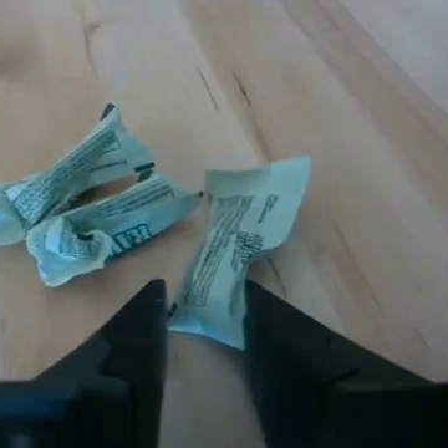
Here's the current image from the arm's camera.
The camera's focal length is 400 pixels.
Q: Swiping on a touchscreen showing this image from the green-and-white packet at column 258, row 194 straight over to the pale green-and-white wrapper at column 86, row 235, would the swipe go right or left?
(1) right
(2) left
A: 2
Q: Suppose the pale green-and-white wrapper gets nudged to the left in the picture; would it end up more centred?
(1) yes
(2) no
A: 2
